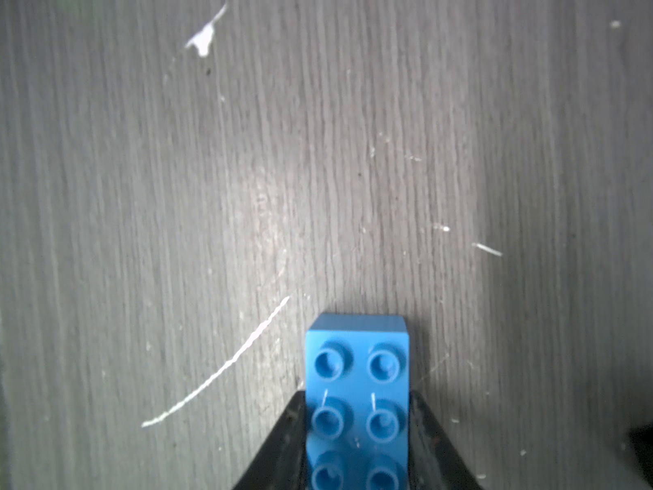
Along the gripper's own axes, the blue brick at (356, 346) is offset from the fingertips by 0.003 meters left, 0.025 meters up and 0.000 meters forward.
